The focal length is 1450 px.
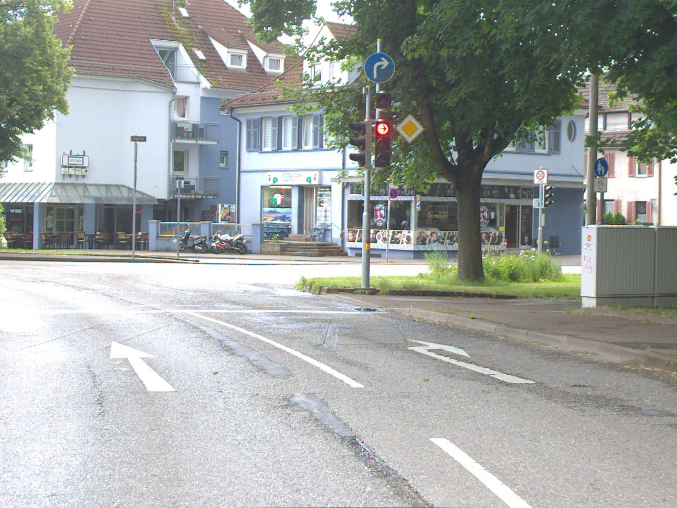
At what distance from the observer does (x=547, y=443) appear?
9870 millimetres

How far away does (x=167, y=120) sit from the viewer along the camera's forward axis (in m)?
75.4

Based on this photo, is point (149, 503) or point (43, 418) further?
point (43, 418)

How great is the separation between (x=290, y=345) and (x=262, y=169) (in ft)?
183

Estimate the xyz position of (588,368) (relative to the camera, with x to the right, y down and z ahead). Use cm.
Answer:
(252, 115, 1462)

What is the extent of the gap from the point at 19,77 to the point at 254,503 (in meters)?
47.4

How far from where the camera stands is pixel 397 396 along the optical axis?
40.1ft

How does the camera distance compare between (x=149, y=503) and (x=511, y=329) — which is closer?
(x=149, y=503)

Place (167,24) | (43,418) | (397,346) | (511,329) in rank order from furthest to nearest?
(167,24) > (511,329) > (397,346) > (43,418)

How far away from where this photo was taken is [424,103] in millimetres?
31490

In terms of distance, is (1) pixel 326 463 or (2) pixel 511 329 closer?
(1) pixel 326 463

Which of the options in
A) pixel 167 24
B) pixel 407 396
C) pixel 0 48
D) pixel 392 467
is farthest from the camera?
pixel 167 24

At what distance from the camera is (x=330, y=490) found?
8.21 meters

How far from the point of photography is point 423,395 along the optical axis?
487 inches

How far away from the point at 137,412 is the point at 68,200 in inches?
2664

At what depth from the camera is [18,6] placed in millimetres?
52026

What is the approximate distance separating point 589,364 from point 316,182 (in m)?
54.3

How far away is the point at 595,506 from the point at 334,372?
653 cm

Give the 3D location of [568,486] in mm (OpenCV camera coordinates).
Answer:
(1309, 1313, 8254)

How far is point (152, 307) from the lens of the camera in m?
23.1

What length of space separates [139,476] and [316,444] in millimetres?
1622

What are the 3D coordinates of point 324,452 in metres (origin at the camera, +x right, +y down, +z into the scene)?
(-0.09, 1.28, 9.42)

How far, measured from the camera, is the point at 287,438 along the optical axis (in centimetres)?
1012
